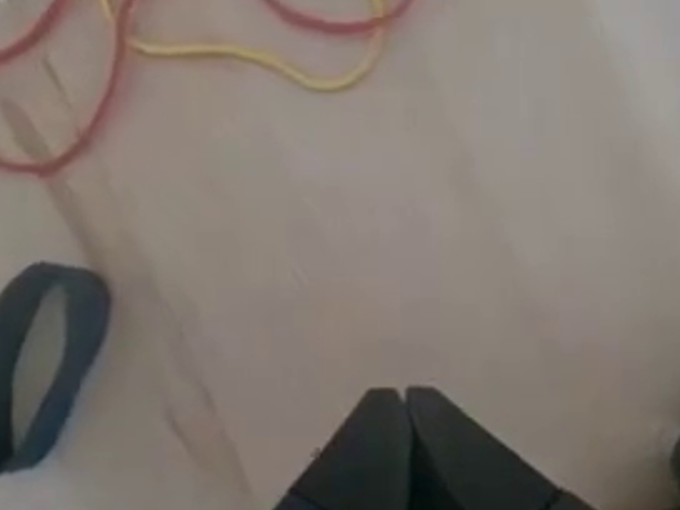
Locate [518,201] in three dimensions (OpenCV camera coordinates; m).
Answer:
(0.048, -0.014, 0.224)

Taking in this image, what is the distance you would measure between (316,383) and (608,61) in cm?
11.8

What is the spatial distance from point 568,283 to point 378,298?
0.170 ft

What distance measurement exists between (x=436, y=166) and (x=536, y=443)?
8.1 cm

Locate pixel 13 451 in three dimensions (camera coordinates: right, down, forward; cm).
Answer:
(-9.0, 5.4, 21.8)

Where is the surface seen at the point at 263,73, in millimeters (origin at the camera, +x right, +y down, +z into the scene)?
(-21, -49, 225)

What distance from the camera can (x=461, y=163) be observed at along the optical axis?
22.4 centimetres

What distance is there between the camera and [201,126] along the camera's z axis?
0.225 metres

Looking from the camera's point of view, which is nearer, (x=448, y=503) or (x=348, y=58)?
(x=448, y=503)

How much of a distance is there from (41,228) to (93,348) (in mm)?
37

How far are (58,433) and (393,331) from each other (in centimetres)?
9.7

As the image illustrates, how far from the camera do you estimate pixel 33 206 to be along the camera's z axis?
225mm

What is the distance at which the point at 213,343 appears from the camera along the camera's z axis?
0.223 m

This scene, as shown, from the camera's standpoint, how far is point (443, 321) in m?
0.223

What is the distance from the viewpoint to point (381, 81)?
8.85 inches

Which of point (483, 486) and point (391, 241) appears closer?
point (483, 486)

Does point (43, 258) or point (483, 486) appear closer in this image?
point (483, 486)

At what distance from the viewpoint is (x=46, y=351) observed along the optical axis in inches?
8.76

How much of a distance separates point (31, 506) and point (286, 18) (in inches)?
6.01

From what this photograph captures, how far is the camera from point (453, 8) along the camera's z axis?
0.225 m

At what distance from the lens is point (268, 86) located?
22.5 centimetres
